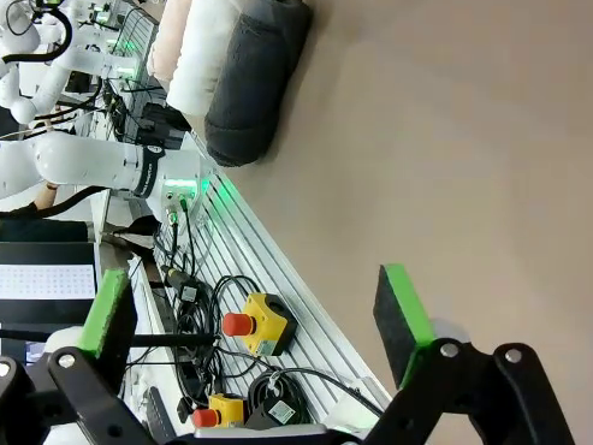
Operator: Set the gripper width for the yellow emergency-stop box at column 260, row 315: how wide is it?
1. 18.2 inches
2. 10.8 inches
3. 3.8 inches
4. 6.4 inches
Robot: 3
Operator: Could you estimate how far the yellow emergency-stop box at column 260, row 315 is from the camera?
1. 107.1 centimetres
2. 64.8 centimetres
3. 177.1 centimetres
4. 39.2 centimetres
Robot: 2
